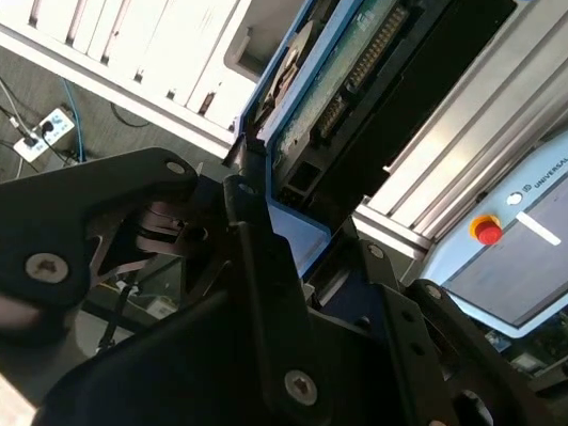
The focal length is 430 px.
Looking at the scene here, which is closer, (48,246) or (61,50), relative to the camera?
(48,246)

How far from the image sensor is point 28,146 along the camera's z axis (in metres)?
1.364

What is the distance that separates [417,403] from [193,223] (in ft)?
0.215

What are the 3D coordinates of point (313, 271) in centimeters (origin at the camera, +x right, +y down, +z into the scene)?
(0.9, 1.9, 13.8)

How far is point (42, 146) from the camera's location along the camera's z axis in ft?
4.457

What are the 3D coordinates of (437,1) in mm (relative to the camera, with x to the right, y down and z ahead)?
(37, -51, 103)

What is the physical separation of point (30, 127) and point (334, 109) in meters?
1.521

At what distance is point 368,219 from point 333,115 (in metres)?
0.470

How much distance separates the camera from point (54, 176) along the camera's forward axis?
83mm

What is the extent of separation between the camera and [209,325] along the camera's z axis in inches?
3.00

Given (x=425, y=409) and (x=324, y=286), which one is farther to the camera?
(x=324, y=286)

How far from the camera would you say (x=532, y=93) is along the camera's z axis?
494 millimetres

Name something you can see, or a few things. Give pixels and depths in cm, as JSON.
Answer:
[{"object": "disk", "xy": [369, 50], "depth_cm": 11.4}]

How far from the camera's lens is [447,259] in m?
0.578

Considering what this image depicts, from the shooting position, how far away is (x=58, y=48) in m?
0.444

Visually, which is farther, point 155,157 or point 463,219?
point 463,219

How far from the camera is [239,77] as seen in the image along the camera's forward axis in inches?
18.65

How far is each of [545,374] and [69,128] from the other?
2.281 meters
